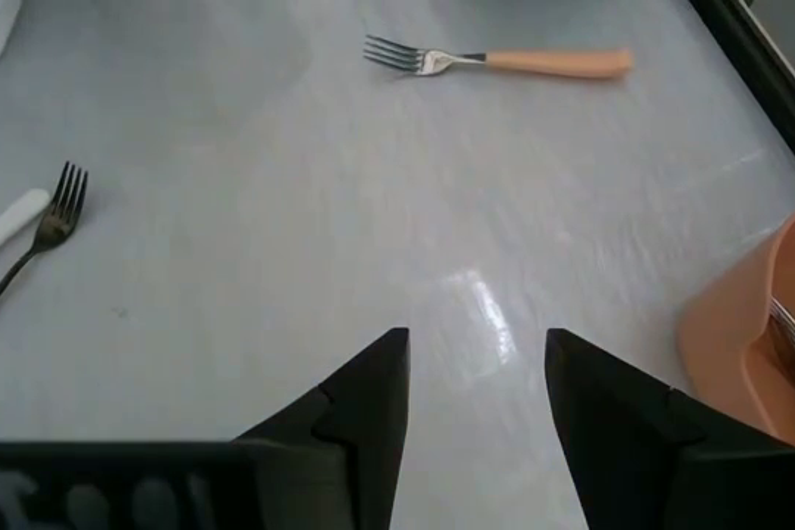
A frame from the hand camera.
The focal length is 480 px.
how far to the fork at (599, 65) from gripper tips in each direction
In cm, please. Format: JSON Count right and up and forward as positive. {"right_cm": 11.9, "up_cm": 7.6, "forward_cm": 29.9}
